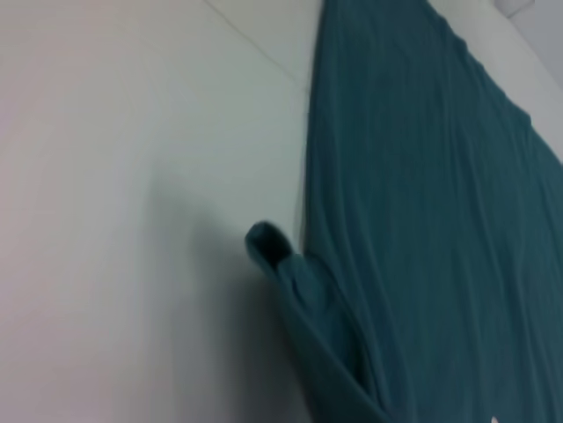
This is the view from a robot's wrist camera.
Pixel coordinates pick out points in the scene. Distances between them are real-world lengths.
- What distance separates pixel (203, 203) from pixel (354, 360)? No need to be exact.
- About 0.11 m
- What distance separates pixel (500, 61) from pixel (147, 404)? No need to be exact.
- About 0.73 m
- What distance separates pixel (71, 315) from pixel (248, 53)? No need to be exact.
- About 0.20 m
